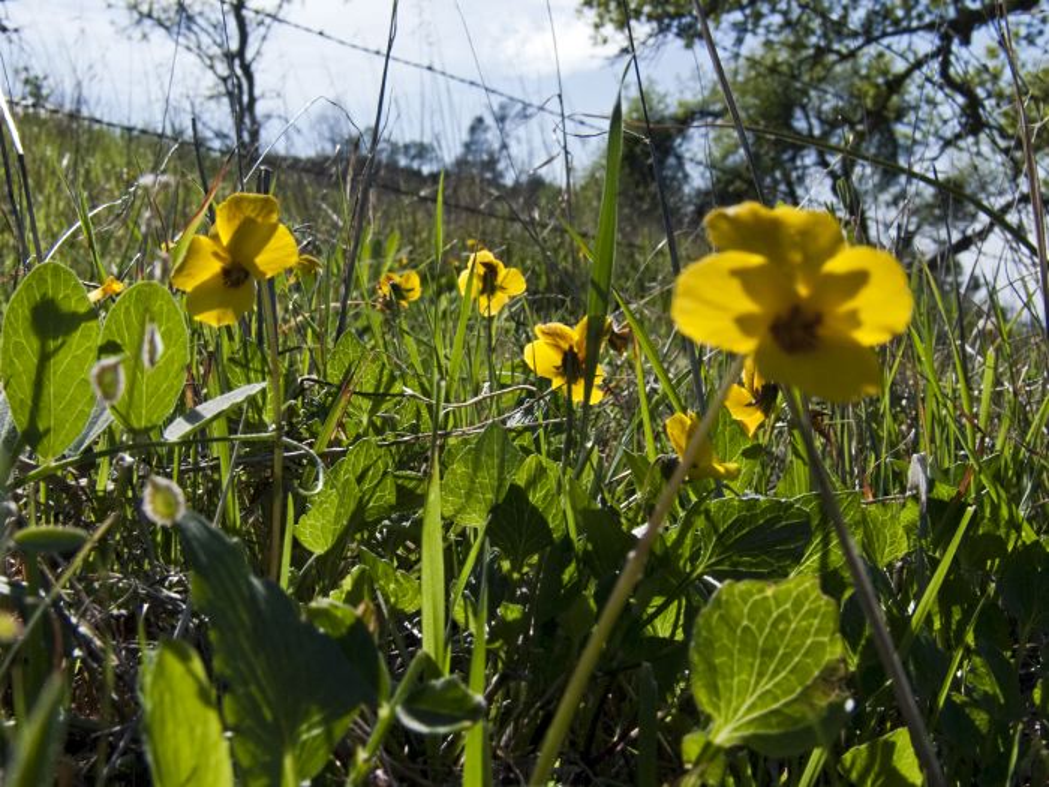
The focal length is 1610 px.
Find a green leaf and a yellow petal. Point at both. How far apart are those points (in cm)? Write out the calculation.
Green leaf: at (268, 664), depth ~ 22.5 cm
Yellow petal: at (778, 236), depth ~ 22.8 cm
Gap in the image plane ~ 9.4 cm
Depth gap = 22.8 - 22.5 = 0.3 cm
Straight-line distance = sqrt(gap in the image plane**2 + depth gap**2) = sqrt(9.4**2 + 0.3**2) = 9.4 cm
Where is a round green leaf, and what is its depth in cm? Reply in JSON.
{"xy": [768, 664], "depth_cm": 24.6}
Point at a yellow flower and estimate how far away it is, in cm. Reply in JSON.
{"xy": [793, 299], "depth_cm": 22.9}
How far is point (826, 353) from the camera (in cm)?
22.8
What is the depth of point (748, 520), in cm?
30.5
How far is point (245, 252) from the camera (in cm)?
30.0
